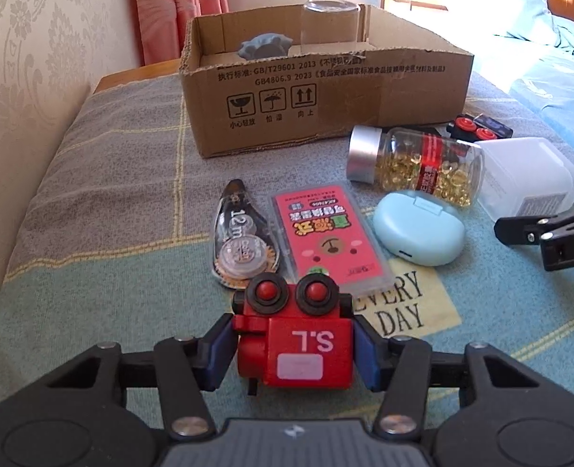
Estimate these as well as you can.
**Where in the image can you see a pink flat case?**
(329,239)

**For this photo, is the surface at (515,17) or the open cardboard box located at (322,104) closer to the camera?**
the open cardboard box located at (322,104)

